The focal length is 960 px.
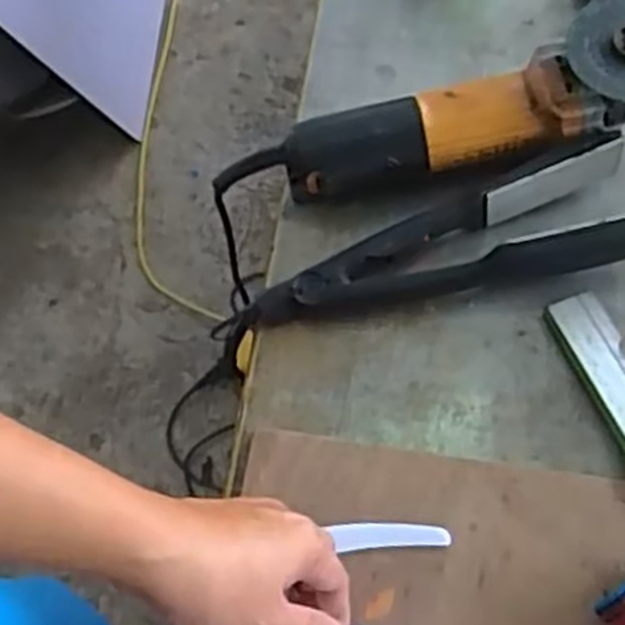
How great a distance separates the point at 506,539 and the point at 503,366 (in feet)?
0.384

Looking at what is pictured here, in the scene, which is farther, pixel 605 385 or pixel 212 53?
pixel 212 53

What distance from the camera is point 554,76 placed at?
2.098 ft

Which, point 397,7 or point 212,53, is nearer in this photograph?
point 397,7

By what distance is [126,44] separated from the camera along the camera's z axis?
1.872m

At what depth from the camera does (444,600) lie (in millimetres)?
571

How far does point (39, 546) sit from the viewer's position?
0.434 m

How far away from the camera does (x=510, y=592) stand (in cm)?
57.0

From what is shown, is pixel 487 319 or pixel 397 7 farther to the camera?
pixel 397 7

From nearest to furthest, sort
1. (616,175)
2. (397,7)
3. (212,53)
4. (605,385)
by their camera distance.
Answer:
(605,385) < (616,175) < (397,7) < (212,53)

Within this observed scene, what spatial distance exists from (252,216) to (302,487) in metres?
0.963

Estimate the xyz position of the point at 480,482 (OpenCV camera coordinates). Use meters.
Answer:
(0.104, 0.105, 0.592)

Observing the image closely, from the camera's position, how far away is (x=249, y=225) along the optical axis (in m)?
1.518

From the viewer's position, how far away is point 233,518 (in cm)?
49.3

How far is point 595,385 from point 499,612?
154 millimetres

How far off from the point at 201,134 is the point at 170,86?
0.361 feet

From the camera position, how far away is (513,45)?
74.2 centimetres

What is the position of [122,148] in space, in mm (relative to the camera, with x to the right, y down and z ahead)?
(-308, -267, 1569)

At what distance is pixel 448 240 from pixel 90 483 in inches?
13.07

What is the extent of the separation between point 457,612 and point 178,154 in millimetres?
1121

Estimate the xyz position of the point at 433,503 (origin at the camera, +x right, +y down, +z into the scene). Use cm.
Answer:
(7.5, 11.7, 59.1)

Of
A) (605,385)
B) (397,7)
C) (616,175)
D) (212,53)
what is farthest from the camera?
(212,53)

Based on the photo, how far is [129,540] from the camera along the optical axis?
0.446 m
